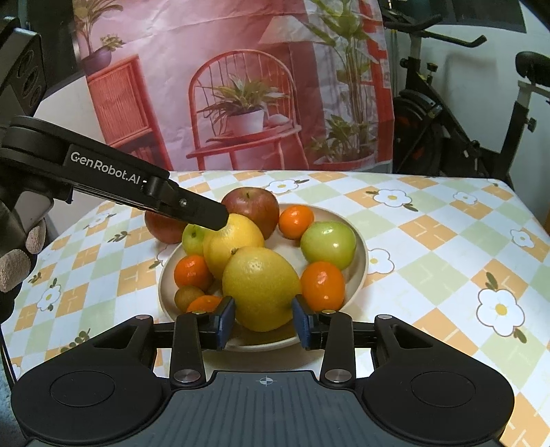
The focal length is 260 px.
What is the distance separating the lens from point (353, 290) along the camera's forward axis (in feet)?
0.607

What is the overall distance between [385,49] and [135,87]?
1.067 m

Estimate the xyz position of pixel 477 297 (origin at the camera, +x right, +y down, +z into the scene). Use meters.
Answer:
(0.190, 0.051, 0.164)

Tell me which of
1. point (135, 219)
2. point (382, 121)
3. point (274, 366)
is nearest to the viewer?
point (274, 366)

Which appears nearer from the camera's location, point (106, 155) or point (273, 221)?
point (106, 155)

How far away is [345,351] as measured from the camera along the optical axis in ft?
0.217

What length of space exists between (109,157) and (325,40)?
1073mm

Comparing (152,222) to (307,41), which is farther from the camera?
(307,41)

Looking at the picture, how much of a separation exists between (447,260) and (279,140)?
0.868 meters

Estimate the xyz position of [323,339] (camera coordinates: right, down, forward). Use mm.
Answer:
(23, 37, 90)

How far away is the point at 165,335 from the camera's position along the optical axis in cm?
8.6

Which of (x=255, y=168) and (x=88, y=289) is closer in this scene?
(x=88, y=289)

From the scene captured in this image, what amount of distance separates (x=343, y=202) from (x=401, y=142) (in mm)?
1084

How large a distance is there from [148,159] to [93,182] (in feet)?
2.859

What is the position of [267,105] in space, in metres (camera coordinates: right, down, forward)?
(0.015, -0.511, 0.874)

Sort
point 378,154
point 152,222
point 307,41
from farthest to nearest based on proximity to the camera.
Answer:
point 378,154 → point 307,41 → point 152,222

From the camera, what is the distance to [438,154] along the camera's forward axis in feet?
3.103

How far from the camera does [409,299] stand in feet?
0.618

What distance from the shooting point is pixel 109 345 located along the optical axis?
6.8 centimetres

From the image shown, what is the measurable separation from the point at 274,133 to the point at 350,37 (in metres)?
0.567

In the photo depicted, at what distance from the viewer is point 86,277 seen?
0.306m

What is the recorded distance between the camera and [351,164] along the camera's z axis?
1111 mm

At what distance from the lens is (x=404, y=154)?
113.6 cm
